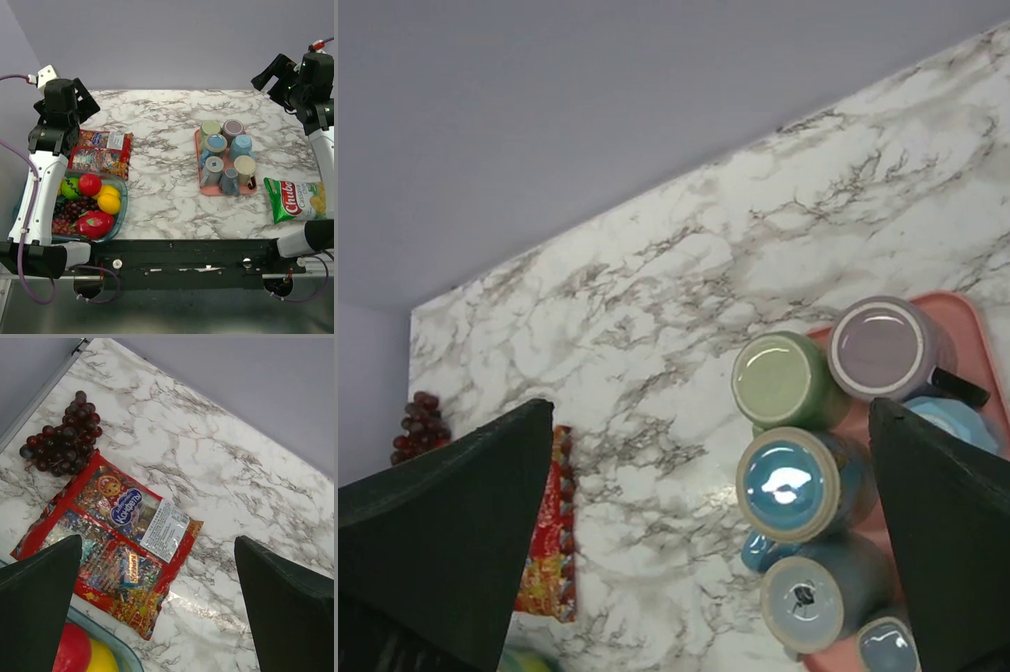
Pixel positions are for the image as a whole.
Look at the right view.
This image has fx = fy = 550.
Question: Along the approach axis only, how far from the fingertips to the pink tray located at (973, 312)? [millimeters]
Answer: 231 millimeters

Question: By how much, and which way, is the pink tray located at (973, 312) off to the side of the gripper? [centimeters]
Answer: 21.1 centimeters right

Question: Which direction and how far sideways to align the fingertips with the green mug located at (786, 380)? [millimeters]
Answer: 53 millimeters right

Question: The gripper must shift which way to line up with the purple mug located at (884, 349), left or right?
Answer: right

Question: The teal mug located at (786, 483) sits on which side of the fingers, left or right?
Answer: right

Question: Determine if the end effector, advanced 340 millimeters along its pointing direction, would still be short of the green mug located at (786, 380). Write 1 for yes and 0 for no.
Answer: 0

